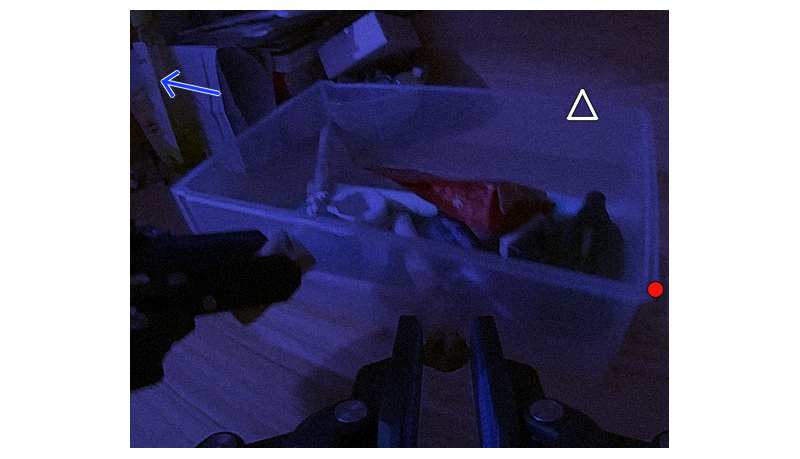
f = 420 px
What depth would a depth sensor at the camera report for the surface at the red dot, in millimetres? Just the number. 126
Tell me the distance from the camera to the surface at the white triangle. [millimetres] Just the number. 245
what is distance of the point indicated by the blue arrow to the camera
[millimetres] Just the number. 354
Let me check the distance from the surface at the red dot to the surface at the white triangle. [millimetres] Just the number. 159
